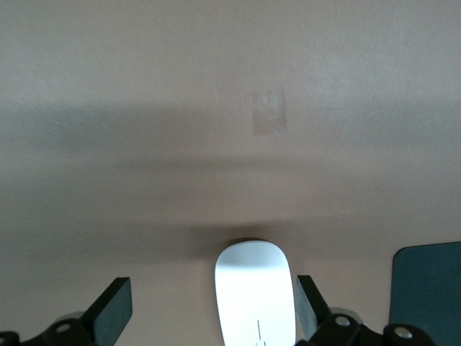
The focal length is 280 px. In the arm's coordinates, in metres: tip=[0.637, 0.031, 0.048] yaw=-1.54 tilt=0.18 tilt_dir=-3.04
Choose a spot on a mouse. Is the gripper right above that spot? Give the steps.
Mouse: pixel (256, 291)
Going straight down, the gripper lands at: (218, 235)
Offset right in the picture ≈ 0.028 m
Offset up in the picture ≈ -0.040 m
Picture right, in the arm's axes = (cos(yaw), sin(yaw)) = (cos(-1.54), sin(-1.54)) = (0.031, -1.000)
Picture up, in the arm's axes = (-sin(yaw), cos(yaw)) = (1.000, 0.031)
Move = offset right · picture right + offset up · picture up = 0.028 · (0.031, -1.000) + (-0.040) · (1.000, 0.031) = (-0.039, -0.029) m
Goal = tip + move = (0.637, 0.031) + (-0.039, -0.029) = (0.598, 0.002) m
Length of the move = √((-0.039)² + (-0.029)²) = 0.049 m
Lined up (within 0.02 m)? 0.049 ≥ 0.02, so no
